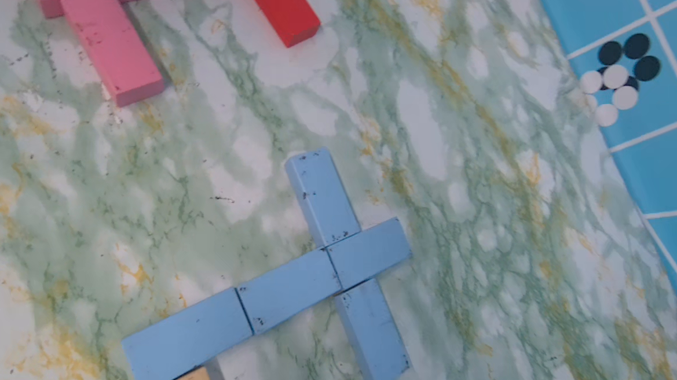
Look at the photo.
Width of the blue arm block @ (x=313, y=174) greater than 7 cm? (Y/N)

N.

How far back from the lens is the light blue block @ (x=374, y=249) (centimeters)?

26.5 cm, roughly.

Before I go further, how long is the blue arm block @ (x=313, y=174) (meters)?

It measures roughly 0.059 m.

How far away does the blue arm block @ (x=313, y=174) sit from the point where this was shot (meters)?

The depth is 0.260 m.

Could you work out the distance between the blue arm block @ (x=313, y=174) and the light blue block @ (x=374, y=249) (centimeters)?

approx 6.3 cm

